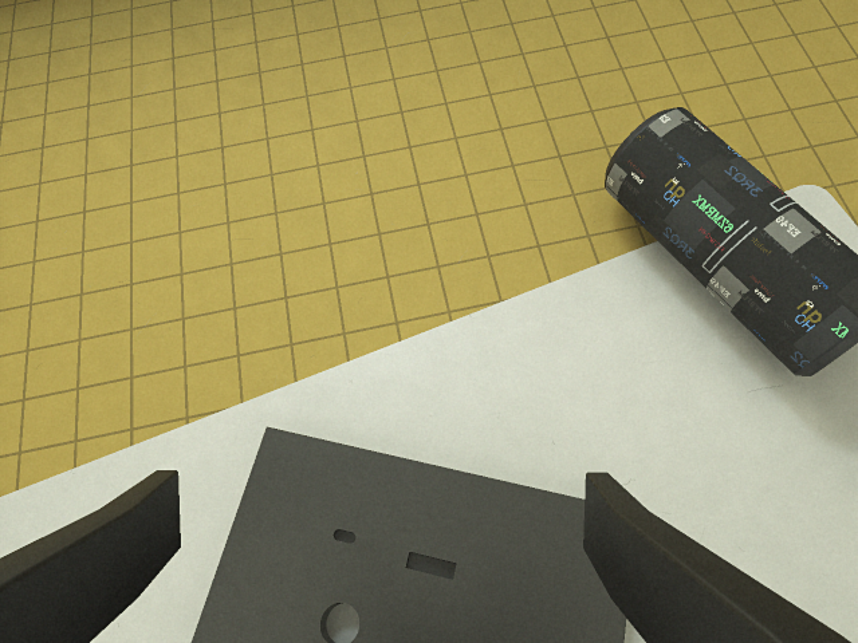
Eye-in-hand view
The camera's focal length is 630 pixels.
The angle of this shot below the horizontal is 65°.
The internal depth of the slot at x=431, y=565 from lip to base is 0.2 in.
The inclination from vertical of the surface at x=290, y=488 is 90°.
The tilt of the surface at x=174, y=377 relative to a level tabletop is 0°.
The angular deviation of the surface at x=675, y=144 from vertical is 78°.
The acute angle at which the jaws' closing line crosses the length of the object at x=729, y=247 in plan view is 55°.
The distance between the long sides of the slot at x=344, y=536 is 0.2 in.
